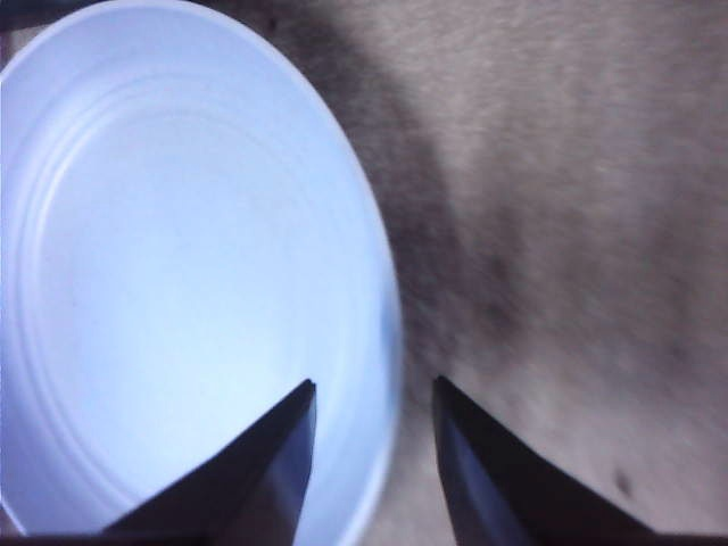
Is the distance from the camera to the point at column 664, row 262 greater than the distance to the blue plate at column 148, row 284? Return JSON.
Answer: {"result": false}
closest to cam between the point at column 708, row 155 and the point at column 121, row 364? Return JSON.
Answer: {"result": "point at column 708, row 155"}
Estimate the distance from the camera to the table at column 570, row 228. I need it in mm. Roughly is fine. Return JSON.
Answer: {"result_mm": 132}
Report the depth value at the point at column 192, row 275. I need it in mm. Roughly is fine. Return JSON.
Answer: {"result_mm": 180}
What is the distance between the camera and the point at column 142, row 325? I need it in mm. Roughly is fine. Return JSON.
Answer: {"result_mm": 190}
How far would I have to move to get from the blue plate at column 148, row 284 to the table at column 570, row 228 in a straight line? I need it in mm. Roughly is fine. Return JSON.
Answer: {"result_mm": 145}
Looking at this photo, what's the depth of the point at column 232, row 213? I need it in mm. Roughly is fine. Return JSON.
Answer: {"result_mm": 172}
